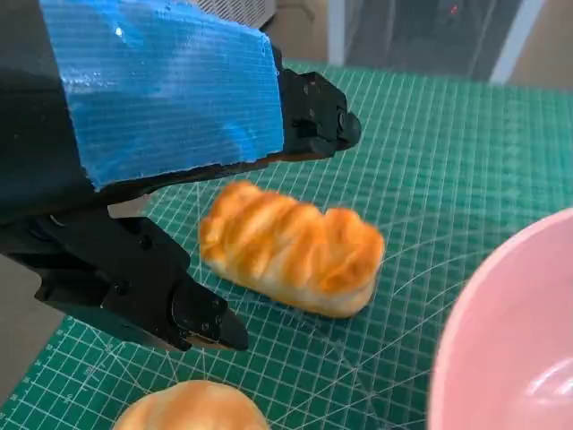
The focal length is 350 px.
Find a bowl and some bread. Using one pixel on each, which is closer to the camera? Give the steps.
Bowl: pixel (502, 376), depth ≈ 16.9 cm
Bread: pixel (269, 242), depth ≈ 20.1 cm
Comparison: 16.9 < 20.1
Closer: bowl
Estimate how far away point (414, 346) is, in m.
0.20
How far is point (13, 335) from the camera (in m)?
0.23
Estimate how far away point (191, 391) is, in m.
0.16
